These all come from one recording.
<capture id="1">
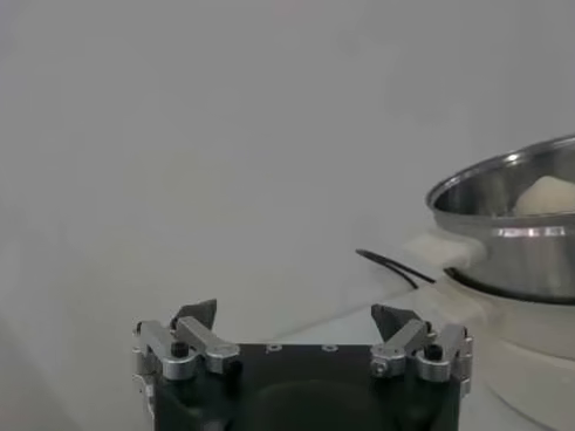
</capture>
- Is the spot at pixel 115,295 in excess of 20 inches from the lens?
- Yes.
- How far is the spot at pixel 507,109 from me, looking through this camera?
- Approximately 27.1 inches.
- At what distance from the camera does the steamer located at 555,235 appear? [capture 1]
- Approximately 11.4 inches.
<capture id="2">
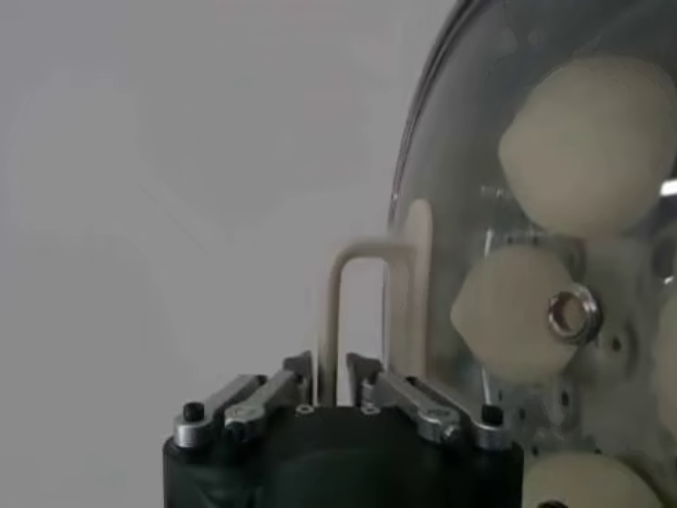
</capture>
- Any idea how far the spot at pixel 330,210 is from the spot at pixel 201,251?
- Approximately 5.7 inches.
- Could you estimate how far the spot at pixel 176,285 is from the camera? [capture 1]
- Approximately 24.9 inches.
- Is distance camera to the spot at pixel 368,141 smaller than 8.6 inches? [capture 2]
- No.
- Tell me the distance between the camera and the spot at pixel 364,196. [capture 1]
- Approximately 26.3 inches.
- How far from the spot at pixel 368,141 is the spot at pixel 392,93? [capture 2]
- Approximately 2.5 inches.
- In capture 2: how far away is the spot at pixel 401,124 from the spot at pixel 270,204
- Approximately 7.0 inches.
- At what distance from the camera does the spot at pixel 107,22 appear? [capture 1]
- Approximately 22.0 inches.
